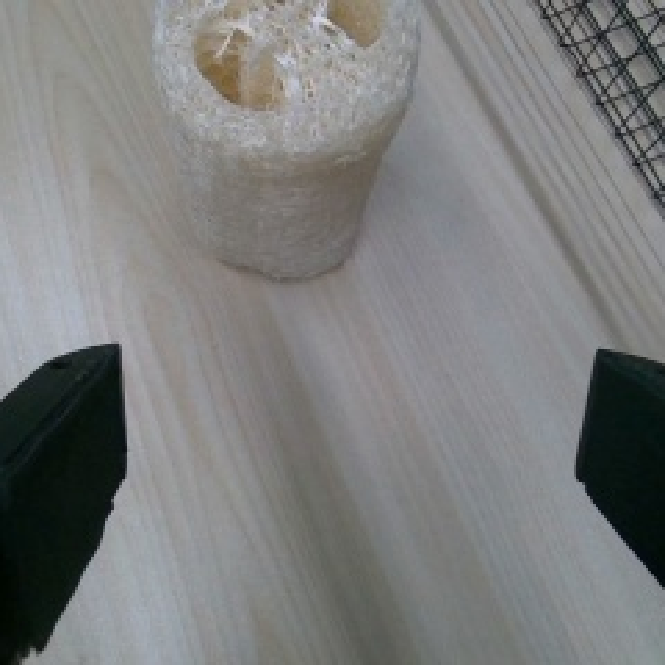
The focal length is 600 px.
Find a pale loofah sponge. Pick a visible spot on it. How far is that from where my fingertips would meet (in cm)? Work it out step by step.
Where the fingertips would meet: pixel (340, 367), depth ~ 11.2 cm
Pale loofah sponge: pixel (284, 73), depth ~ 13.4 cm
Ahead = object depth - fingertip depth = 13.4 - 11.2 = 2.2 cm
Right of the fingertips ~ -1.1 cm
Down from the fingertips ~ -6.4 cm
Distance = sqrt(ahead**2 + right**2 + down**2) = sqrt(2.2**2 + (-1.1)**2 + (-6.4)**2) = 6.9 cm
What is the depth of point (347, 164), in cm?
14.2
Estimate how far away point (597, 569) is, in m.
0.18
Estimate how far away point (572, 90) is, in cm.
22.0
